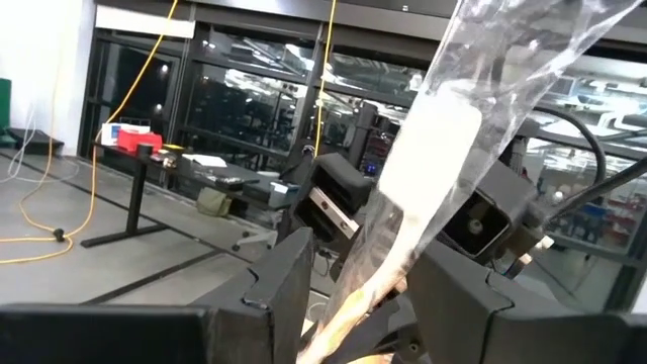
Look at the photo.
1. In the wrist camera image, what side-to-side and up-down translation aligns the tool tip with the wrapped toothbrush at 428,152 in centimeters? Reply in plain English.
Lining the jaws up with the wrapped toothbrush at 428,152 requires a translation of 1.5 centimeters right and 3.6 centimeters up.
